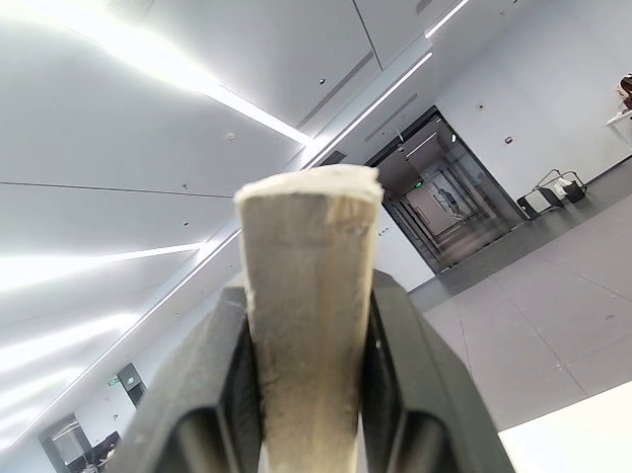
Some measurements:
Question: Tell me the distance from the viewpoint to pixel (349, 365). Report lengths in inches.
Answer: 2.6

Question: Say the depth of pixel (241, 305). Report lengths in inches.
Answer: 2.8

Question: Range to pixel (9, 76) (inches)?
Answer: 56.8

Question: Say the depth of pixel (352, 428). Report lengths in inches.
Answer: 2.9

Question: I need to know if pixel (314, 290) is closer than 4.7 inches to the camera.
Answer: yes

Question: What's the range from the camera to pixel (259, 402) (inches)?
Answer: 2.8

